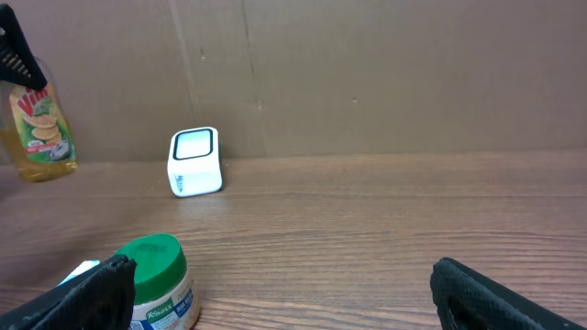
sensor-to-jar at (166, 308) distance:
25.8 cm.
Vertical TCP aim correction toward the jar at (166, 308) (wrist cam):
Down.
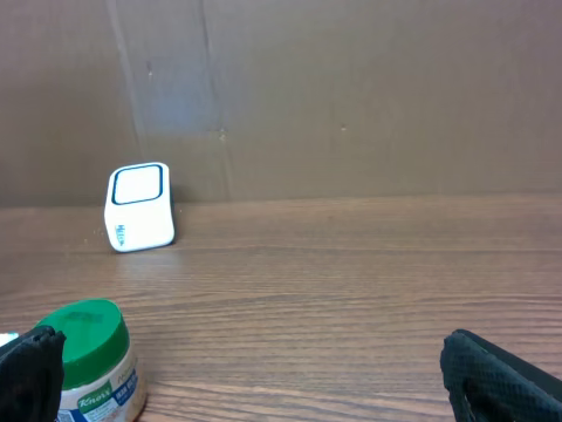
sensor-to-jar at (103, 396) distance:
25.9 cm.
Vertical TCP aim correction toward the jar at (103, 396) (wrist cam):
Down.
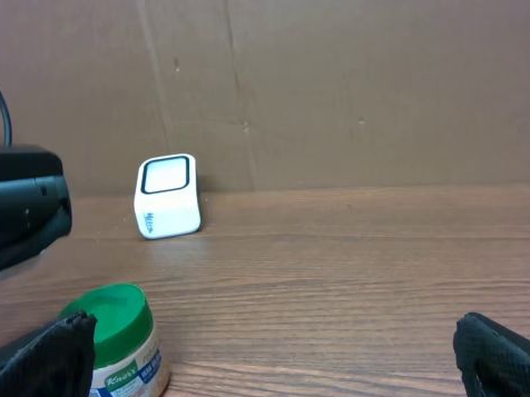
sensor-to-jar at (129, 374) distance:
25.6 cm.
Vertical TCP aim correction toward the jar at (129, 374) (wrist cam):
Down.
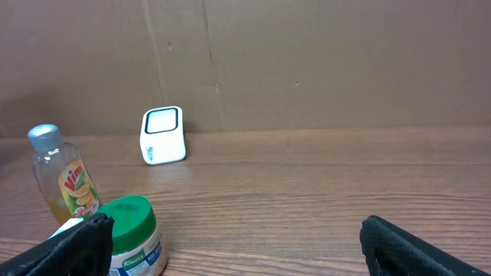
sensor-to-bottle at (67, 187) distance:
32.5 cm.
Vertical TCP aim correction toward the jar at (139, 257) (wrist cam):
Down.
